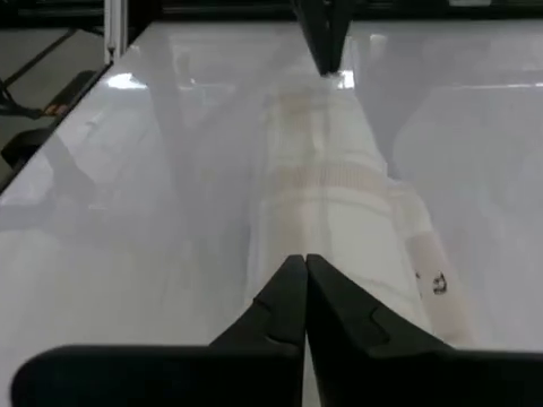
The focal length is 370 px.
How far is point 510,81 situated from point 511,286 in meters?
0.231

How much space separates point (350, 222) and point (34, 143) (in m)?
0.294

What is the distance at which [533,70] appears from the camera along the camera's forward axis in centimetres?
34.8

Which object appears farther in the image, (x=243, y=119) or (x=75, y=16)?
(x=75, y=16)

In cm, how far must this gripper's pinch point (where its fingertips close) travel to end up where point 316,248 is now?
3.1

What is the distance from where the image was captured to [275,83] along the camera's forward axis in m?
0.362

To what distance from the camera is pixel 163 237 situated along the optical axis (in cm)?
23.4

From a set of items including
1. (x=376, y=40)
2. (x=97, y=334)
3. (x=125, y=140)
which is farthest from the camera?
(x=376, y=40)

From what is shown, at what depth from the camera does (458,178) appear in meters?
0.255

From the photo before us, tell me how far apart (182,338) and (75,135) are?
22.4 centimetres

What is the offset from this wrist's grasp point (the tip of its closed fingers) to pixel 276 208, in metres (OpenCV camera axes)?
(-0.009, -0.017, 0.052)

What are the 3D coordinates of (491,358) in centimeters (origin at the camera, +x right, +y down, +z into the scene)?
(2.2, 1.5, 3.5)

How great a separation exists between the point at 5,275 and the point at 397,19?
474mm

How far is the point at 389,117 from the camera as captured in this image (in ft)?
1.019

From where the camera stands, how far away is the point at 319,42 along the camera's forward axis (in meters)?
0.187

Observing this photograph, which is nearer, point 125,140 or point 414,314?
point 414,314

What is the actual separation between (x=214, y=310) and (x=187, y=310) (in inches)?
0.59

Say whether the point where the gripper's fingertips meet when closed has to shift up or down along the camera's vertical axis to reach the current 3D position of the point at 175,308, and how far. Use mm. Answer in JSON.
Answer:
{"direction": "down", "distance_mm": 38}

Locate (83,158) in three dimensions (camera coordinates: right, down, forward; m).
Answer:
(-0.152, -0.036, 0.296)

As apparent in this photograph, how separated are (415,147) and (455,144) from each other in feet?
0.102

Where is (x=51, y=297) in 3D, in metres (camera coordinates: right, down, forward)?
(-0.126, 0.054, 0.208)

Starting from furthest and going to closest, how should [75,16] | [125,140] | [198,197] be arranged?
[75,16] → [125,140] → [198,197]

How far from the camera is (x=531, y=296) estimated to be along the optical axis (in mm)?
190

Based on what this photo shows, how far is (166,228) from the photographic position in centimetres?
23.9

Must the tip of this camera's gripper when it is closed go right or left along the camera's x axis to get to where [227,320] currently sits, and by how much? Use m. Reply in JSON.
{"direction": "left", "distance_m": 0.034}

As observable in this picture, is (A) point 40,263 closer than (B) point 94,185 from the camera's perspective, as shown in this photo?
Yes

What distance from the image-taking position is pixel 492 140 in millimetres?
280
